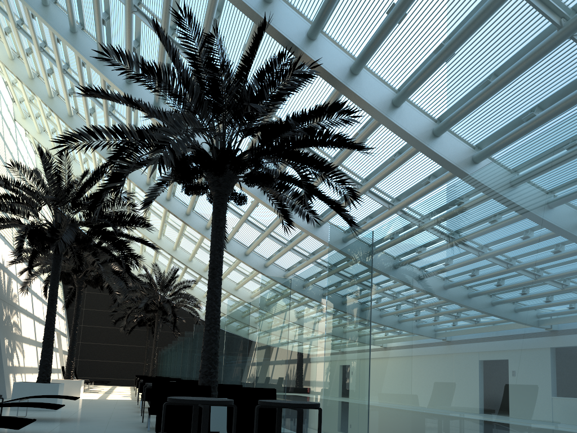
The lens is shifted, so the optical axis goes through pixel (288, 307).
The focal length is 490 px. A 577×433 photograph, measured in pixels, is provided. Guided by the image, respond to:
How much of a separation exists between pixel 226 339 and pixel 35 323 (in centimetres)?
1553

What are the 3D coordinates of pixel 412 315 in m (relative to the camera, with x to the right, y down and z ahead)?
(1.11, 0.07, 4.42)

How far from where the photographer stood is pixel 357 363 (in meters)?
5.07

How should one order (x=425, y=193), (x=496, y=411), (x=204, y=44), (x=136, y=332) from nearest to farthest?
(x=496, y=411) < (x=204, y=44) < (x=425, y=193) < (x=136, y=332)

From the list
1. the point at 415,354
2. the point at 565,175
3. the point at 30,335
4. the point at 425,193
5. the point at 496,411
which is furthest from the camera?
the point at 30,335

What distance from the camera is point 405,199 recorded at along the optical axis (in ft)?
38.4

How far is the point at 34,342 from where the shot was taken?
70.3 feet

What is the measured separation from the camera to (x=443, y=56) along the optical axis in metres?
7.62

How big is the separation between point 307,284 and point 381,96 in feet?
13.8

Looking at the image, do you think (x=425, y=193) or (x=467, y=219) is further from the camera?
(x=425, y=193)

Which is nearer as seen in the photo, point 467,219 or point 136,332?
point 467,219

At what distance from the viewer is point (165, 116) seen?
7972 mm

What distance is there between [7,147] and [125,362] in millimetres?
18651

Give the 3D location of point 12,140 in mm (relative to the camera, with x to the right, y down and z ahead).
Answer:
(-12777, -7756, 22711)

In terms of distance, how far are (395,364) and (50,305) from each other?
10.7 m

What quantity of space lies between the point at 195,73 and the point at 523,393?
7.17m

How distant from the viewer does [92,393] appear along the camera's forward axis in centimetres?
2231

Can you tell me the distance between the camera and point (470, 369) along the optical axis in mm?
3598

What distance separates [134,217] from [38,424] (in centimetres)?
688

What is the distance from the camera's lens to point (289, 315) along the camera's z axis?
7890 mm

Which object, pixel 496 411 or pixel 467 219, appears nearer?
pixel 496 411

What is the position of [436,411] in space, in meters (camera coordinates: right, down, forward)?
(1.19, 0.83, 3.94)

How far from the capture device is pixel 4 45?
18.6 metres
